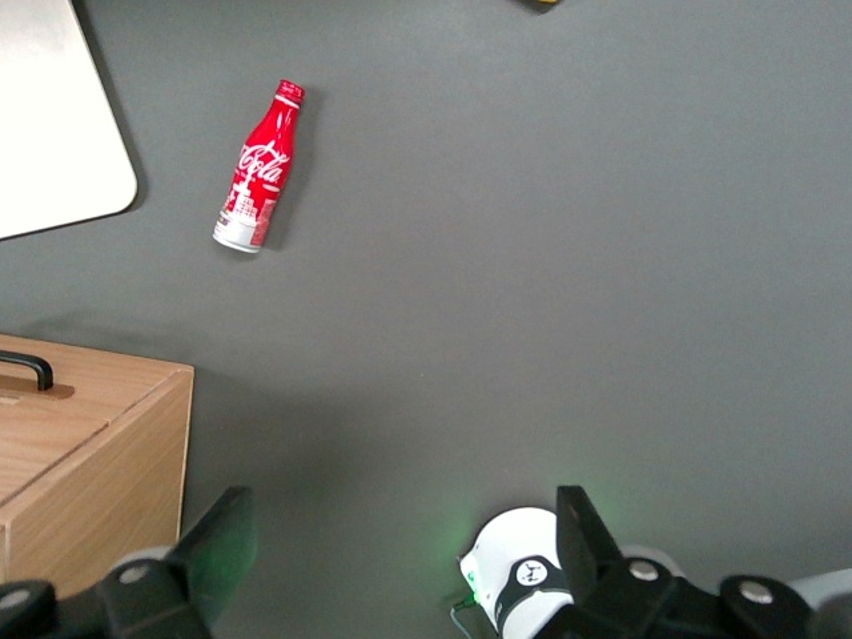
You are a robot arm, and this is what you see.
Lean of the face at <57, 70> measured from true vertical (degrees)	90 degrees
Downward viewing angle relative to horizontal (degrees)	75 degrees
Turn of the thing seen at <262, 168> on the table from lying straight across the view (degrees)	66 degrees
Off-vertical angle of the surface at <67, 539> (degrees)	3 degrees
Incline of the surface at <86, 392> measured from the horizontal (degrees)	89 degrees
